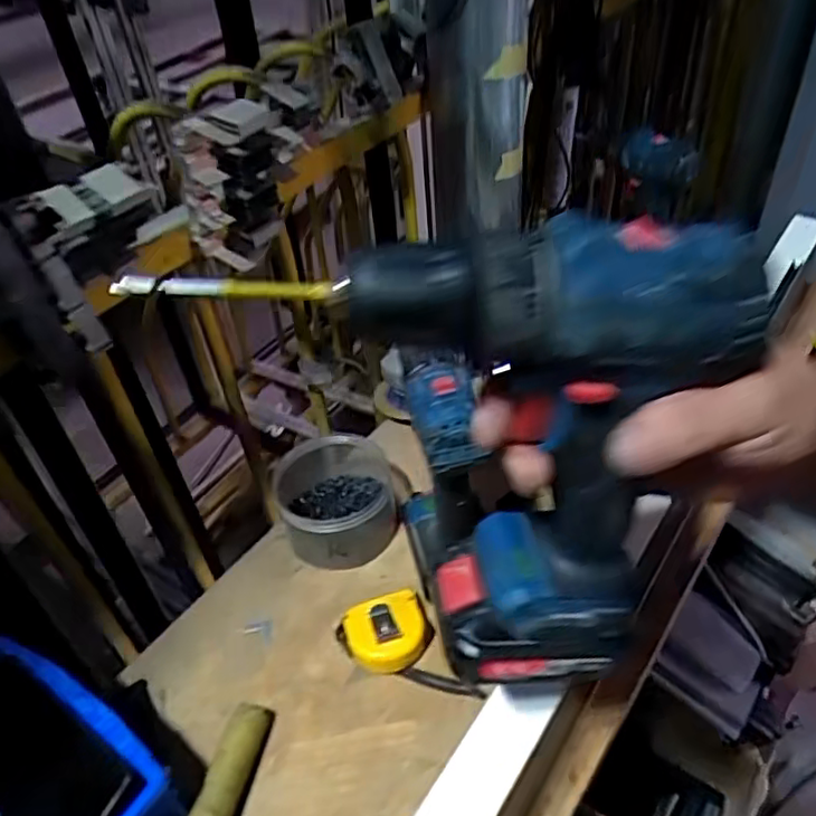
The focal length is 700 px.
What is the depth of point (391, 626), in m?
0.586
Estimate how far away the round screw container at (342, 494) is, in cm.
69.2
